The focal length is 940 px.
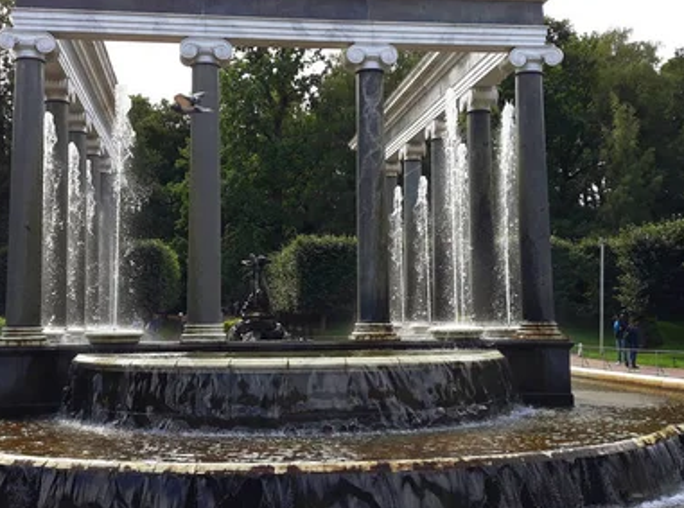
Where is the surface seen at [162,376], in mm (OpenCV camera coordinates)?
(-2853, 1937, 14894)

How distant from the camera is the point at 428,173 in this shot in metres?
34.9

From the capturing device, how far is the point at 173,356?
1759 cm

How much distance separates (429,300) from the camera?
30851 millimetres

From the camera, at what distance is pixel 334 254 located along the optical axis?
46714 mm

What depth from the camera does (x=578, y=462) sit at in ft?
39.7

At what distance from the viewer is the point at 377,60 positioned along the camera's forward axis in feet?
72.4

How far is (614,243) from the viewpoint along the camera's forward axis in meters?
44.9

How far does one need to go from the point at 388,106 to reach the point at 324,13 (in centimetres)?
1191

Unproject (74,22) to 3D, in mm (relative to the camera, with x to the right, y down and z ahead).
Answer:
(-5879, -5090, 20128)

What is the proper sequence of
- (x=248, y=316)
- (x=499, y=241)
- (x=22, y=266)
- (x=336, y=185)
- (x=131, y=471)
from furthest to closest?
(x=336, y=185)
(x=499, y=241)
(x=248, y=316)
(x=22, y=266)
(x=131, y=471)

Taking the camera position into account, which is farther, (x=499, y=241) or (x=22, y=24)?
(x=499, y=241)

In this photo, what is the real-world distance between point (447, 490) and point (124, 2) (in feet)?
45.8

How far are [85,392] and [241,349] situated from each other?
4710 millimetres

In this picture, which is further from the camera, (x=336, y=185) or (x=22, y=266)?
(x=336, y=185)

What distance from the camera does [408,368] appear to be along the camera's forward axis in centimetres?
1512

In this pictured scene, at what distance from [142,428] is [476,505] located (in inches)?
237

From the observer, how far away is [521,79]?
22132 mm

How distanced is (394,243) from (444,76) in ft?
28.7

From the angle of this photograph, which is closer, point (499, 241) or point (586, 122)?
point (499, 241)

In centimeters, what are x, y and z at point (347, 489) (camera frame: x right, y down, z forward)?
(5, 263, 1072)

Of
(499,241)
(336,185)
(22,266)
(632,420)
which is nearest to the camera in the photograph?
(632,420)

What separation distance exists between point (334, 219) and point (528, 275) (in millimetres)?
34986
